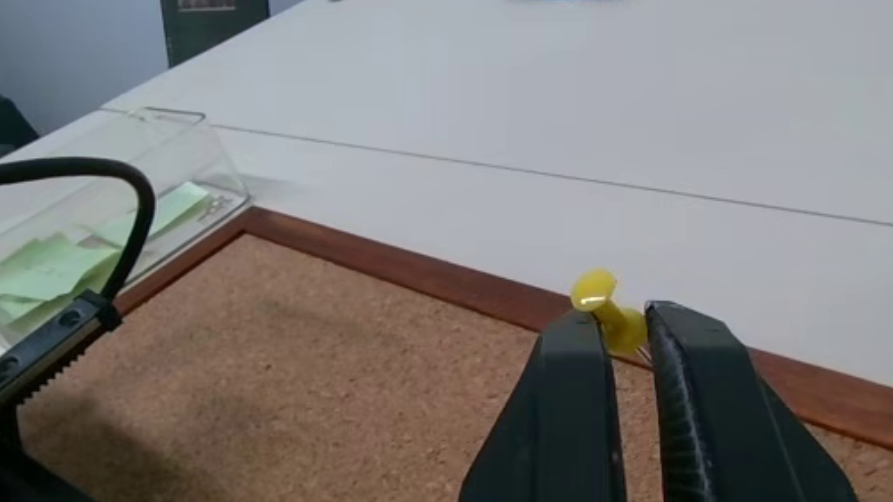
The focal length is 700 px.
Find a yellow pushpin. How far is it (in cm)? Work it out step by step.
Position in the image: (591, 296)
Edge pixels: (582, 276), (637, 350)
Size in pixels = sqrt((637 - 582)^2 + (350 - 276)^2) = 92 px
Actual size: about 1.5 cm
Depth = focal length * actual size / size in pixels = 700 * 1.5 / 92 = 11.4 cm
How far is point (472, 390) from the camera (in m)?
0.219
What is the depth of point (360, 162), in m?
0.407
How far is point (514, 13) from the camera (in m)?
0.561
